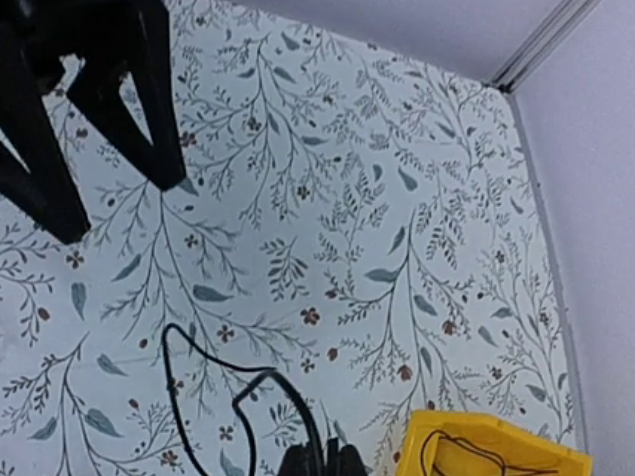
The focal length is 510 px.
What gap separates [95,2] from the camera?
0.166 meters

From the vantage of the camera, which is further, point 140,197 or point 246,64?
point 246,64

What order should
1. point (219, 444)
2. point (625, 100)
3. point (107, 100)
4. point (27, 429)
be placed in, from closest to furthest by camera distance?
point (107, 100)
point (27, 429)
point (219, 444)
point (625, 100)

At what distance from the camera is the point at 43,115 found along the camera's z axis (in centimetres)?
14.6

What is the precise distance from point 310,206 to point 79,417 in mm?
290

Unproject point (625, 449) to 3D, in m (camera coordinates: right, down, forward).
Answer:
(0.345, 0.244, 0.467)

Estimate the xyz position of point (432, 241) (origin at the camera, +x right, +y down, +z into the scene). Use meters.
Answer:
(0.124, 0.005, 0.541)

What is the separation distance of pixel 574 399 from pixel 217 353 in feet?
1.365

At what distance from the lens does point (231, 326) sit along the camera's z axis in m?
0.418

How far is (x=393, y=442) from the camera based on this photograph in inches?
16.73

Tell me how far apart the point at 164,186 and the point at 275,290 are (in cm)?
24.9

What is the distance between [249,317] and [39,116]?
0.997 feet

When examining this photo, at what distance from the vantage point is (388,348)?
0.464 m

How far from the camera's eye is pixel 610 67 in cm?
57.4

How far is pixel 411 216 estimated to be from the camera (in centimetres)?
54.5

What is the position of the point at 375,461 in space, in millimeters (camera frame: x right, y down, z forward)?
(50, 195, 411)

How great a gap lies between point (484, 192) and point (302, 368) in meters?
0.332

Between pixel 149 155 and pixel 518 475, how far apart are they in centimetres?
44.0

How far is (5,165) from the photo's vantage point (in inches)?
6.34

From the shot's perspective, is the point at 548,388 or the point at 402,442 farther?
the point at 548,388

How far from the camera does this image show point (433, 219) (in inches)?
21.92

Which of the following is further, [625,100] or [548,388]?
[625,100]

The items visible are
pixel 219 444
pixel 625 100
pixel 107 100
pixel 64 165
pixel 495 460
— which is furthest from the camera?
pixel 625 100
